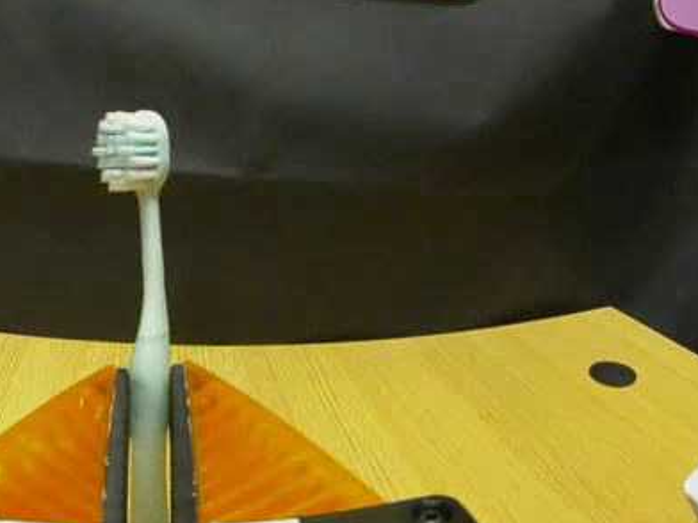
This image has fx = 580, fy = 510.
Distance, the surface at (483,251) to the surface at (568,367)?
[1] 71.1 centimetres [2] 33.5 centimetres [3] 7.5 centimetres [4] 15.8 centimetres
[4]
Is the surface at (483,251) or the surface at (148,164) the nearer one?
[1] the surface at (148,164) [2] the surface at (483,251)
[1]
How far into the scene is the surface at (394,32), counting from the camera?
[1] 24.1 centimetres [2] 42.2 centimetres
[2]
How far is the surface at (568,367) from where the picture was taken?
[1] 32.9 centimetres [2] 52.2 centimetres
[2]
What distance separates the surface at (173,221) from the camera?
[1] 43.0 centimetres [2] 23.2 centimetres
[1]
